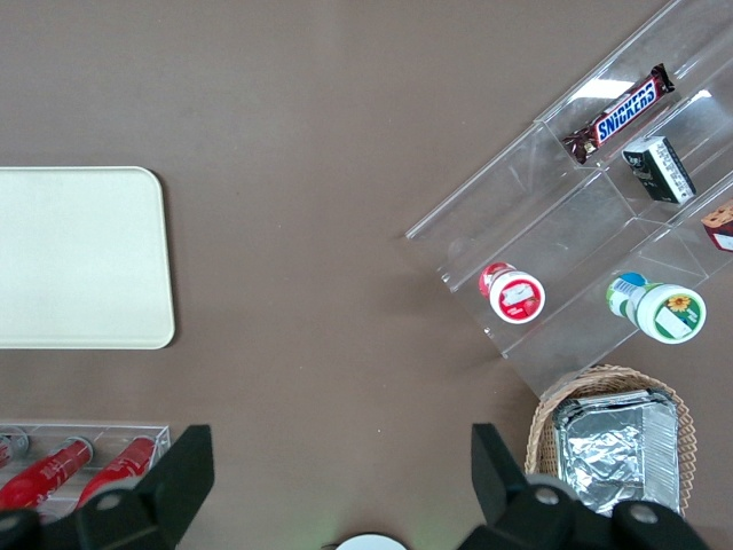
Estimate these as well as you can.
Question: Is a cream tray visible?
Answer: yes

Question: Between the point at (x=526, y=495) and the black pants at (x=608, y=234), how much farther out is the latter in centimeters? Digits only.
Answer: not in frame

